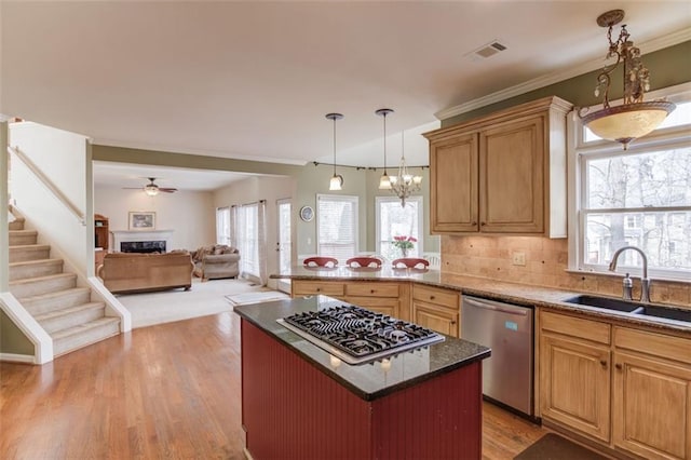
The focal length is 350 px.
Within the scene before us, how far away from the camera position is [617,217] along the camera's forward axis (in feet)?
8.57

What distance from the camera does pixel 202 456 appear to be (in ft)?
7.27

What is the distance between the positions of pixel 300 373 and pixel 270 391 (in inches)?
16.5

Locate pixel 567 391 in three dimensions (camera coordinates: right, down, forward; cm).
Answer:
(144, 105, 229)

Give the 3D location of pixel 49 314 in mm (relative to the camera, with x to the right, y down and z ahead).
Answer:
(-3579, 1024, 4266)

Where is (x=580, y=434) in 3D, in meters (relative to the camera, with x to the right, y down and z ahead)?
(1.50, 1.30, 2.25)

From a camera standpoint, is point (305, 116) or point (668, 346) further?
point (305, 116)

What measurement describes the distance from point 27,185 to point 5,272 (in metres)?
2.34

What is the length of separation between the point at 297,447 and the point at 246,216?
336 inches

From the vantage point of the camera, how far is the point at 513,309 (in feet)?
8.32

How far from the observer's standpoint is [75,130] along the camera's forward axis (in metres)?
4.16

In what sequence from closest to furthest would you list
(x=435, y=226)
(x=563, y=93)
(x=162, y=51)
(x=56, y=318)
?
(x=162, y=51) < (x=563, y=93) < (x=435, y=226) < (x=56, y=318)

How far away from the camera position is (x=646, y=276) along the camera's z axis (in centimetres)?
231

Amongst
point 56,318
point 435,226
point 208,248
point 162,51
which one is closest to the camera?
point 162,51

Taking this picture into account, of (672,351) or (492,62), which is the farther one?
(492,62)

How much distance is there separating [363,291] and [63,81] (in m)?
3.14

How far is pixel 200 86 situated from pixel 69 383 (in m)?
2.96

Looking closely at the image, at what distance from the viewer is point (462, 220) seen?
327 centimetres

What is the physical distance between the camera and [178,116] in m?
3.69

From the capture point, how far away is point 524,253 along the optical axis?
3082 mm

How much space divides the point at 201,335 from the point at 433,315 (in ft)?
10.3

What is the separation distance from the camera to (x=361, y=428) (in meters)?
1.21

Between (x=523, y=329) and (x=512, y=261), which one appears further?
(x=512, y=261)
